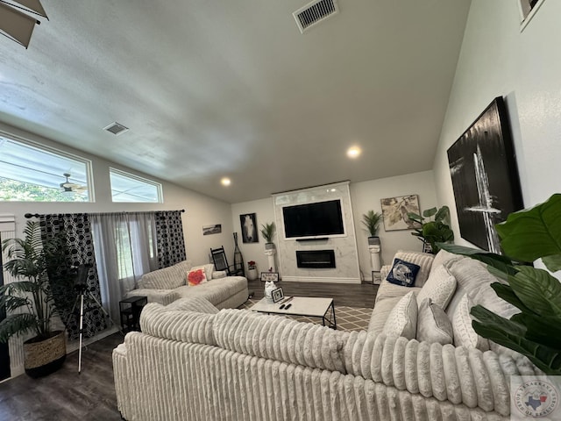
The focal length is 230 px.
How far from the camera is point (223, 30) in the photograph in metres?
1.80

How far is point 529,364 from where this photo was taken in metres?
0.82

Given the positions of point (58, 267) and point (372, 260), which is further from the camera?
point (372, 260)

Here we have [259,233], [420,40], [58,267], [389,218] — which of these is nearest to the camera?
[420,40]

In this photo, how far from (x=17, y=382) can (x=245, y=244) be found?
4583mm

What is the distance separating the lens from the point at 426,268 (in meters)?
2.88

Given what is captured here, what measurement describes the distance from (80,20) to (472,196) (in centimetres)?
350

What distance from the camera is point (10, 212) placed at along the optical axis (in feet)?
9.71

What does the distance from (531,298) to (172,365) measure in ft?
6.20

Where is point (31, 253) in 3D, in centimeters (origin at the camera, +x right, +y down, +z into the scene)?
(-304, 53, 278)

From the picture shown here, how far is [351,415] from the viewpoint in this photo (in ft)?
3.43

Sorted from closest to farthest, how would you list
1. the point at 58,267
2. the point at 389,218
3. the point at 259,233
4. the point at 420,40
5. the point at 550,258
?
the point at 550,258
the point at 420,40
the point at 58,267
the point at 389,218
the point at 259,233

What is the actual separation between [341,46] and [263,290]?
448 cm

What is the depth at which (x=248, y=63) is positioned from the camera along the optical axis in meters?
2.12

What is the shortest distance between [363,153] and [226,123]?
2.33 meters

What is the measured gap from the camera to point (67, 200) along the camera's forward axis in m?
3.53

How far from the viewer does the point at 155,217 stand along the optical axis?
15.0 ft

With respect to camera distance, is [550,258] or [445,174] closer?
[550,258]

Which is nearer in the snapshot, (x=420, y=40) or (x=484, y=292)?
(x=484, y=292)

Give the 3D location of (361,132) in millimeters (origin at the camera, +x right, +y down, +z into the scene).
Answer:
(1172, -1121, 3295)

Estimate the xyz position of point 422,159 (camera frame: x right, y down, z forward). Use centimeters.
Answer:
(260, -94, 419)

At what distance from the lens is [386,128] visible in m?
3.21

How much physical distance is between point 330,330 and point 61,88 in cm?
333
